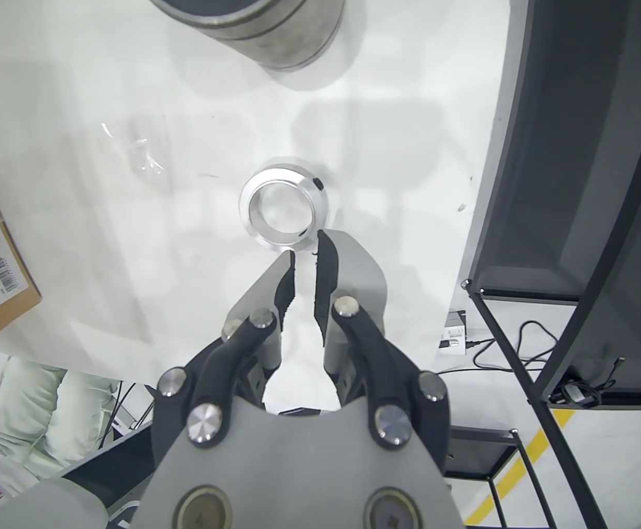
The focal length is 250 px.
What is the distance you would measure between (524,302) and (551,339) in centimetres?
29.1

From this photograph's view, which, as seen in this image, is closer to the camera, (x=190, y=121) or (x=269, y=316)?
(x=269, y=316)

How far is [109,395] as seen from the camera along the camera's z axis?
2.216ft

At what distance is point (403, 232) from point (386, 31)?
0.10 m

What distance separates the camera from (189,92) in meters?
0.12

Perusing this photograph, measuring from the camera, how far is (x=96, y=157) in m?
0.14

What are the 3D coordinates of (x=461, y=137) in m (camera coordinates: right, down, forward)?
(0.066, -0.060, 0.114)

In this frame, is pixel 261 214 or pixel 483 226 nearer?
pixel 261 214

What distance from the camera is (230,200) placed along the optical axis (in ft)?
0.48

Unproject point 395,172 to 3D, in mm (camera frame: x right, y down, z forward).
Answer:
(38, -48, 126)

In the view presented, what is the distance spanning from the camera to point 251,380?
3.06 inches

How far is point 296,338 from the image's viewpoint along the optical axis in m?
0.20

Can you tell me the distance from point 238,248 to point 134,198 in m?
0.08

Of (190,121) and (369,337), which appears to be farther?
(190,121)

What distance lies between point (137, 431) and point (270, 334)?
68.5 centimetres

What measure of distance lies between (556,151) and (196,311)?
0.84 m

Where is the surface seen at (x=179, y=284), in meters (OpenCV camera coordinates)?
(-0.113, 0.016, 0.188)

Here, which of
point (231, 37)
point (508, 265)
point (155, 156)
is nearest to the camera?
point (231, 37)

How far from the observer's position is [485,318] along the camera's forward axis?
71.6 centimetres

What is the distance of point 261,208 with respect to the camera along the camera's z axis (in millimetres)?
146

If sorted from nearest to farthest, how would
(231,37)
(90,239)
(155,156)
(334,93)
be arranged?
(231,37) < (334,93) < (155,156) < (90,239)

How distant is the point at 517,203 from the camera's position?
0.65 meters

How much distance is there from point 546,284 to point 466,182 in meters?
0.87
